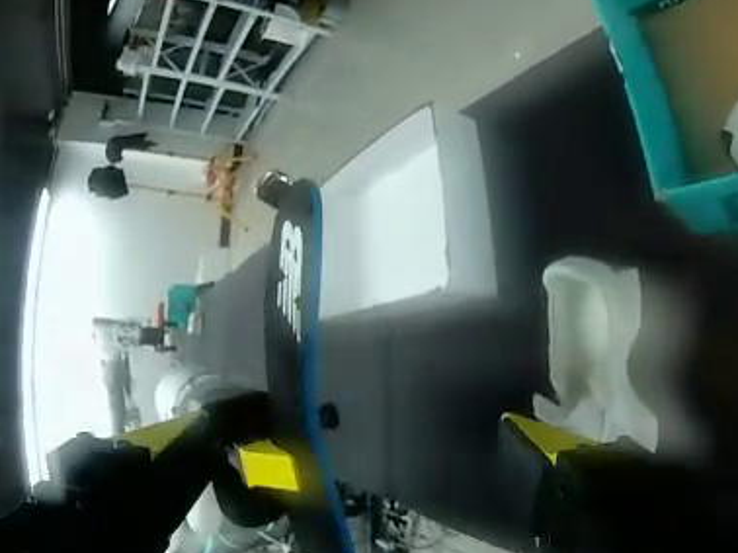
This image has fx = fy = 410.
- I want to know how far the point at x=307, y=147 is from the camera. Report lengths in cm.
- 321.2 cm.
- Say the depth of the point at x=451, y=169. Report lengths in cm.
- 56.8 cm.
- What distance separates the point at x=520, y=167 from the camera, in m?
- 0.550 m.
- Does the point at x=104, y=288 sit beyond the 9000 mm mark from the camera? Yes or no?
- No.
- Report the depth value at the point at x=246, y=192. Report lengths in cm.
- 456.3 cm.
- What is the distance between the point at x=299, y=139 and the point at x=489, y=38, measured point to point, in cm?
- 211.6 cm.
